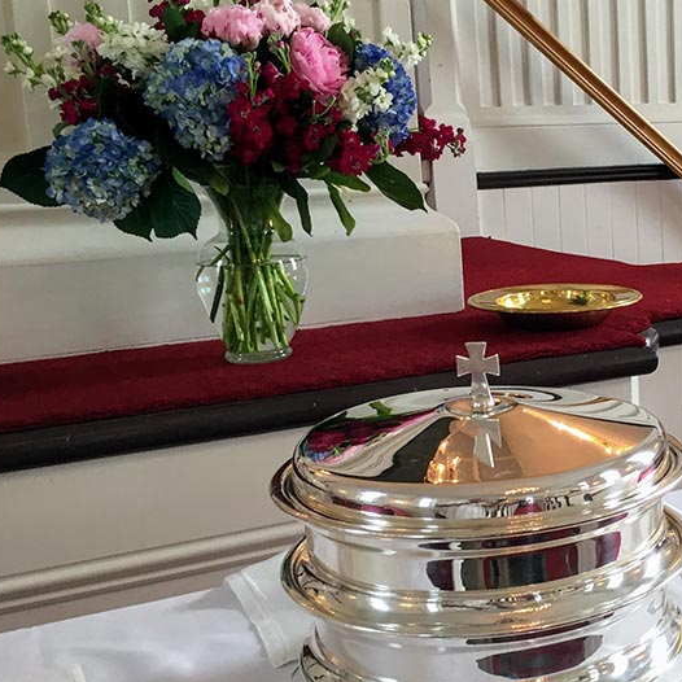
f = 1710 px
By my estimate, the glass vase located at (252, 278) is 2.3 metres from the camera.
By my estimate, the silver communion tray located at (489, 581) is 1.3 metres from the camera.
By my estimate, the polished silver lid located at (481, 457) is 1.3 metres from the camera.
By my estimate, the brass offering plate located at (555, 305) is 2.6 metres from the camera.
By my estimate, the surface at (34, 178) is 2.2 metres from the camera.
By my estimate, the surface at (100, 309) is 2.4 metres from the camera.
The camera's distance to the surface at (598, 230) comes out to 4.2 metres.
